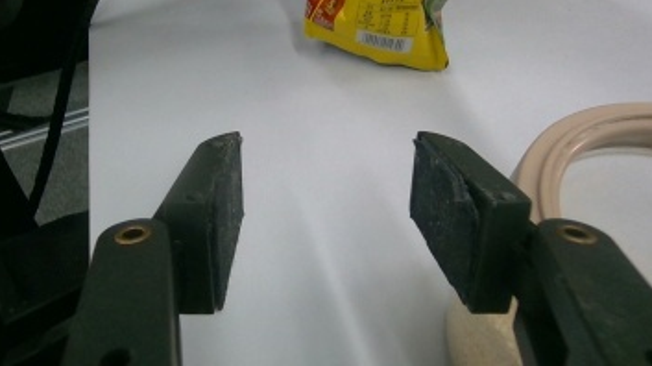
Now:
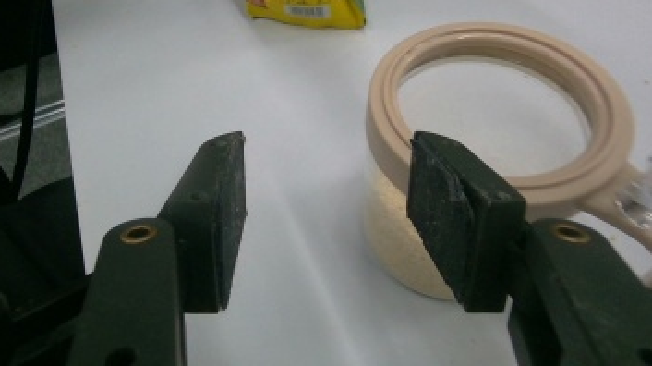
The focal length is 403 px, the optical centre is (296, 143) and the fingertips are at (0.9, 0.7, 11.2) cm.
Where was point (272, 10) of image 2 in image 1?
[339, 34]
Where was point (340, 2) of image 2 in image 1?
[425, 38]
